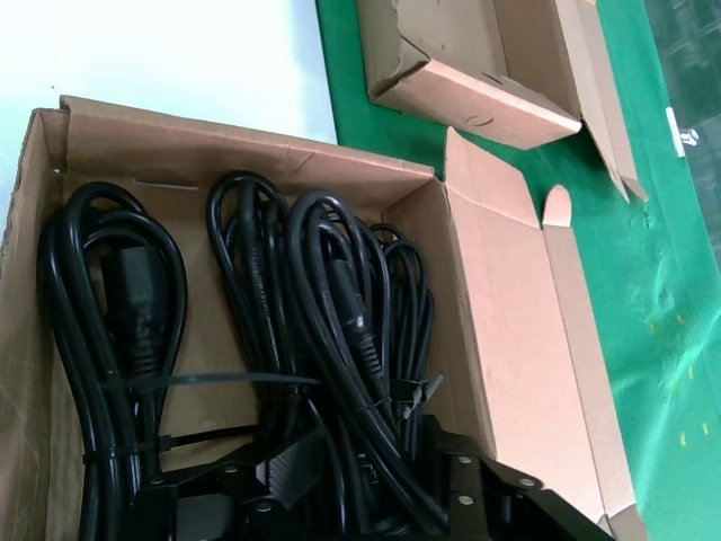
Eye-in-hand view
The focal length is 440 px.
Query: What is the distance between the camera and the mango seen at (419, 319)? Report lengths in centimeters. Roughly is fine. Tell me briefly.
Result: I don't see a mango.
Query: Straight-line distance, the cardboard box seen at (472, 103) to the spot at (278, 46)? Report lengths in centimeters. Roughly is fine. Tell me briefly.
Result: approx 13 cm
